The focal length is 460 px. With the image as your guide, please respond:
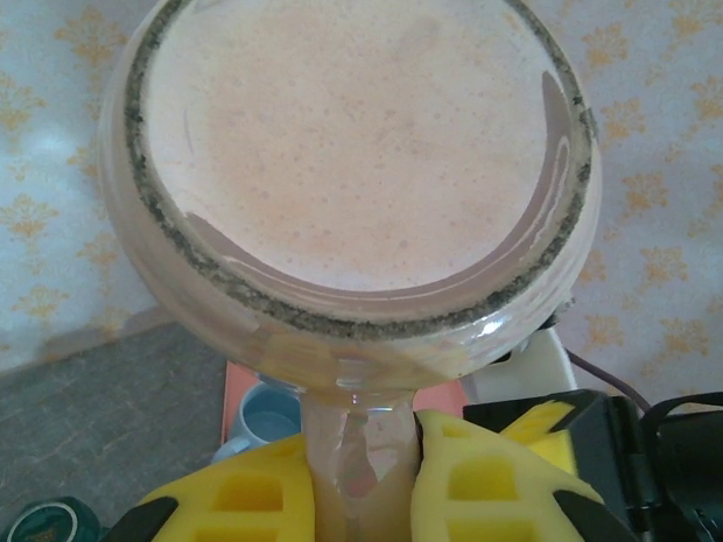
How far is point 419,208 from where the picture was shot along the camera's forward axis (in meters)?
0.061

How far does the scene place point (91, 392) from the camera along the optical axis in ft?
1.911

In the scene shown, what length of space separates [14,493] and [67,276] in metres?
0.238

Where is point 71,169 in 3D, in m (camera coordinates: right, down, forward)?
(-0.305, -0.107, 0.477)

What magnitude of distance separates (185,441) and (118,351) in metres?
0.171

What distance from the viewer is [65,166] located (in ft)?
1.544

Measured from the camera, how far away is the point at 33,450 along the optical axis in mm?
512

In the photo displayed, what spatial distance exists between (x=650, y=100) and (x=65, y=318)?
77.2 centimetres

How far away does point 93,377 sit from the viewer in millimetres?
599

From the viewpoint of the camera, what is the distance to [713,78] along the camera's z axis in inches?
19.49

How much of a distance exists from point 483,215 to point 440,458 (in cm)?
4.0

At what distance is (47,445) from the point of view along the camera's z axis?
0.520 m

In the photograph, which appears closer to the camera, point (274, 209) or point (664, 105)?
point (274, 209)

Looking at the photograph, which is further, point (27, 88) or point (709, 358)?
point (709, 358)

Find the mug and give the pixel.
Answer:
(365, 164)

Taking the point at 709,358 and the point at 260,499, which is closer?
the point at 260,499

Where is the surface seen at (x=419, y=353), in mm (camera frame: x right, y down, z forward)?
(7, 10, 55)

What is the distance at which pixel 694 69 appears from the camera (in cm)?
50.5
